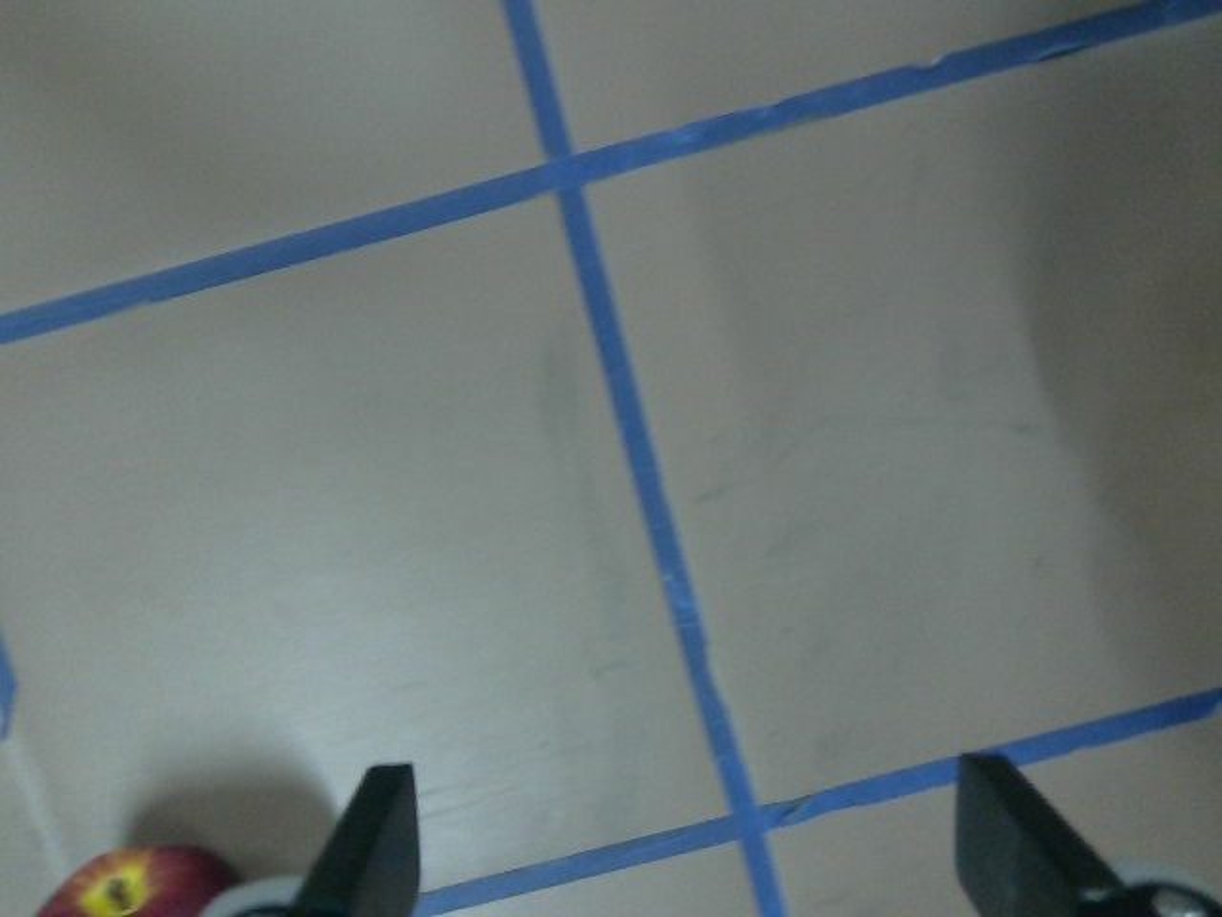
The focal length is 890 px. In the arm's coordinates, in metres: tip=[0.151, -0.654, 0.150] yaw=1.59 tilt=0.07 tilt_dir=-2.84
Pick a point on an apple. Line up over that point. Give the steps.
Apple: at (142, 879)
Going straight down, the gripper lands at: (661, 609)
Offset right in the image ≈ -0.181 m
Offset up in the image ≈ -0.086 m
Image right, in the arm's axes = (cos(yaw), sin(yaw)) = (cos(1.59), sin(1.59)) = (-0.019, 1.000)
Image up, in the arm's axes = (-sin(yaw), cos(yaw)) = (-1.000, -0.019)
Move = offset right * image right + offset up * image up = -0.181 * (-0.019, 1.000) + (-0.086) * (-1.000, -0.019) = (0.089, -0.179) m
New position = tip + move = (0.151, -0.654) + (0.089, -0.179) = (0.240, -0.833) m
Length of the move = sqrt(0.089^2 + (-0.179)^2) = 0.200 m
Lined up to begin with (within 0.02 m)? 0.200 >= 0.02, so no
